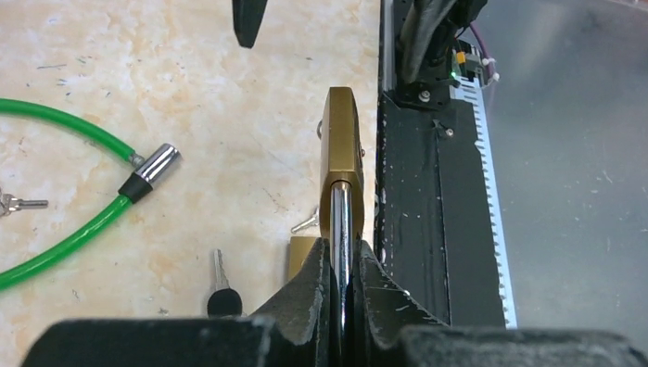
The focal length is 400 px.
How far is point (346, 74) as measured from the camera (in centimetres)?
47.7

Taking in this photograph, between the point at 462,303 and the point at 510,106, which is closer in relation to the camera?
the point at 462,303

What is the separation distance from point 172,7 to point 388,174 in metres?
0.318

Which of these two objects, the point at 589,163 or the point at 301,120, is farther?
the point at 589,163

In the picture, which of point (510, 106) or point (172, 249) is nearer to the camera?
point (172, 249)

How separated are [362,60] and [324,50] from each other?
48 mm

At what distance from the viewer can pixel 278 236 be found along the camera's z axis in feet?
1.169

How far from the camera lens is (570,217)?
1.387 ft

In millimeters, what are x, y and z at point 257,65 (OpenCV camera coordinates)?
(-74, -132, 458)

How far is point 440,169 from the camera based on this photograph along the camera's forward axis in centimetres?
42.4

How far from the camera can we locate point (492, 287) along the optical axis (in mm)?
361

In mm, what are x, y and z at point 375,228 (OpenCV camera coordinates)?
(50, 43, 383)

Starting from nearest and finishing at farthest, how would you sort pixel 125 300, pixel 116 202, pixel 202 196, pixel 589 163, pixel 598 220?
pixel 125 300
pixel 116 202
pixel 202 196
pixel 598 220
pixel 589 163

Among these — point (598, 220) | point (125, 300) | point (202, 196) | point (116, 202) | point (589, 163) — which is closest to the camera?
point (125, 300)

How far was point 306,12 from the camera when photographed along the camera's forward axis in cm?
52.2

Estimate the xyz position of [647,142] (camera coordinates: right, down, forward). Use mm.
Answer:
(435, -56, 514)

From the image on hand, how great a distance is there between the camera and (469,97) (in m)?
0.490

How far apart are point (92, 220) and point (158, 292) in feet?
0.255

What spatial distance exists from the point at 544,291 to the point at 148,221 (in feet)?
1.207

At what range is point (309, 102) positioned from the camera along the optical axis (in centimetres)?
44.4

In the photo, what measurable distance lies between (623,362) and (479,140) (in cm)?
45.5

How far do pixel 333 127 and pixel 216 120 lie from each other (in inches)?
11.43

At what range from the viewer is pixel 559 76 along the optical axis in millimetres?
551
